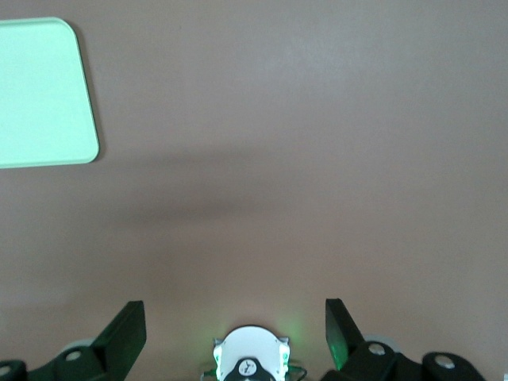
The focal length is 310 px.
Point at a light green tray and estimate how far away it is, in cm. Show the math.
Position in the image: (46, 118)
Opposite edges: (41, 18), (49, 164)
Apparent size = √((49 − 41)² + (164 − 18)²) = 146 px
Physical size ≈ 27.3 cm
Depth = focal length × physical size ÷ apparent size = 310 × 27.3 ÷ 146 = 58.0 cm
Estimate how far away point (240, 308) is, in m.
0.73
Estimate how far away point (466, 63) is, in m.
0.56
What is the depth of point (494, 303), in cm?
71.2
